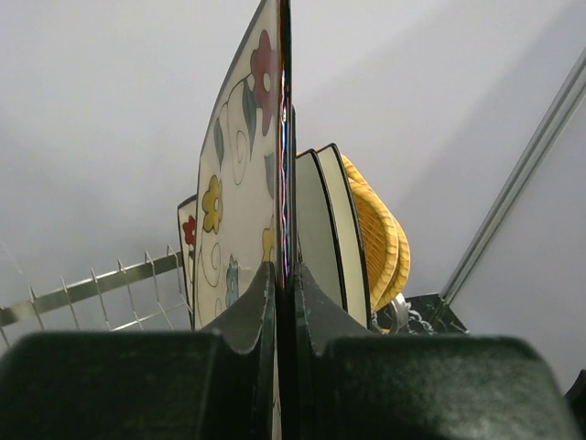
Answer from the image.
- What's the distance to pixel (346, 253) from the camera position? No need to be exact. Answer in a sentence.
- It's 31 cm away.
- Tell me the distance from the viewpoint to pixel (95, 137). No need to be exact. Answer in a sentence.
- It's roughly 48 cm from the lens.
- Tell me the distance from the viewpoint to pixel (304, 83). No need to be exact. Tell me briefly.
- Depth: 53 cm.
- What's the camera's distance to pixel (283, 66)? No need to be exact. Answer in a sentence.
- Its depth is about 13 cm.
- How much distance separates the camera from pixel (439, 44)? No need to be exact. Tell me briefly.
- Depth: 55 cm.
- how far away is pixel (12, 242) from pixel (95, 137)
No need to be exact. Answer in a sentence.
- They're about 22 cm apart.
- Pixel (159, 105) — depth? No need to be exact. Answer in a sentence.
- It's about 48 cm away.
